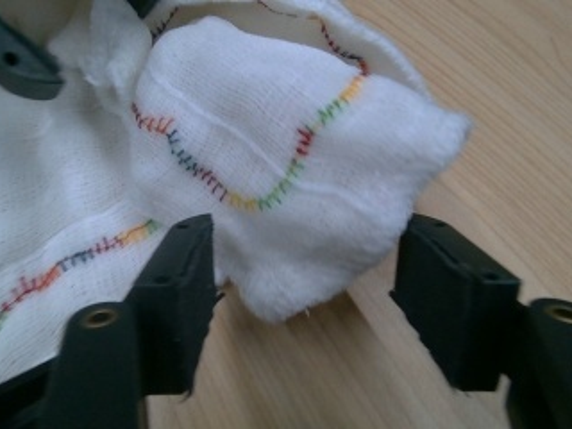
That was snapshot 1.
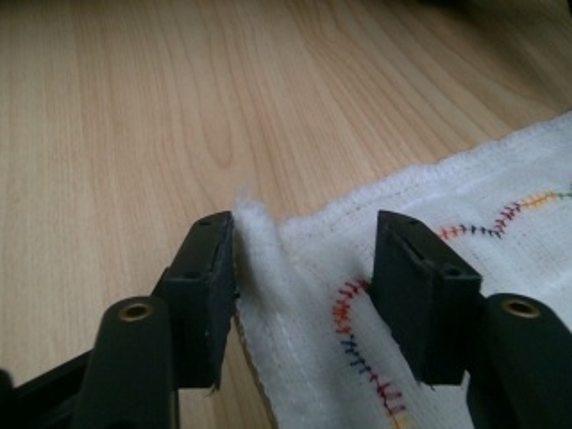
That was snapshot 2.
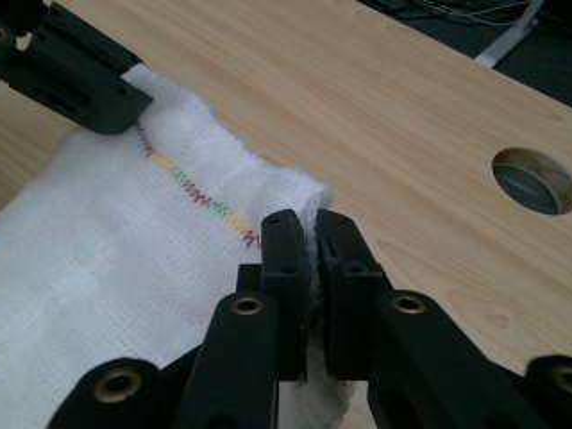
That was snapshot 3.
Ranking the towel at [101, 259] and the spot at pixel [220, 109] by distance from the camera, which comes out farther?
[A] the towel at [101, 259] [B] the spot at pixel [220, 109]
B

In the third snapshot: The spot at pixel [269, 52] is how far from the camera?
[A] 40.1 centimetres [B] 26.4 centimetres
B

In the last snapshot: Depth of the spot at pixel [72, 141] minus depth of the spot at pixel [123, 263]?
2.5 centimetres

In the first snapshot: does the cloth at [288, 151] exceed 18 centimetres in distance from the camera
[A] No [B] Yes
A

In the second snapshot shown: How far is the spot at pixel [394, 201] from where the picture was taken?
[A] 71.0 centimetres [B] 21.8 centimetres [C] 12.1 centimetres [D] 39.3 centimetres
C

